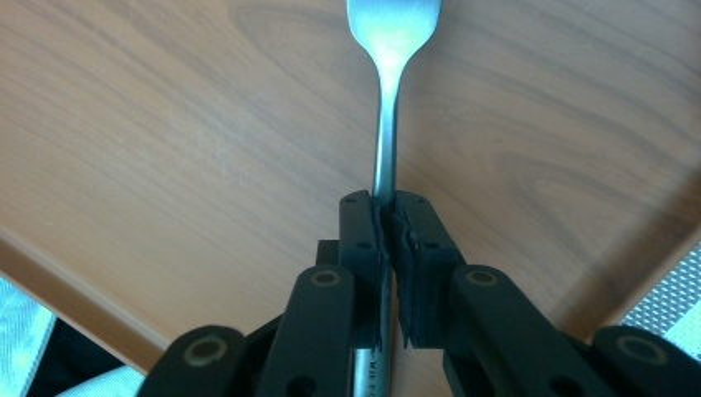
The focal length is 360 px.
the depth at the point at (138, 338)?
(A) 0.286 m
(B) 0.052 m
(C) 0.162 m
(D) 0.091 m
(C)
is the point at (152, 63) further away than 0.1 m from cam
(A) Yes
(B) No
(A)
So how far away from us is the point at (382, 37) in this picture?
(A) 0.145 m
(B) 0.428 m
(C) 0.249 m
(D) 0.084 m
(D)
Which is nearer to the camera, would you say: the point at (480, 50) or the point at (19, 194)?
(A) the point at (480, 50)
(B) the point at (19, 194)
(A)
camera to the point at (681, 346) distance pls
(A) 0.113 m
(B) 0.185 m
(C) 0.300 m
(A)
What depth would a depth sensor at the camera report for the point at (486, 166)?
(A) 0.356 m
(B) 0.113 m
(C) 0.064 m
(D) 0.201 m
(B)
Next, the distance between the point at (486, 166) and the point at (480, 50).
(A) 0.060 m
(B) 0.035 m
(C) 0.176 m
(D) 0.102 m
(B)
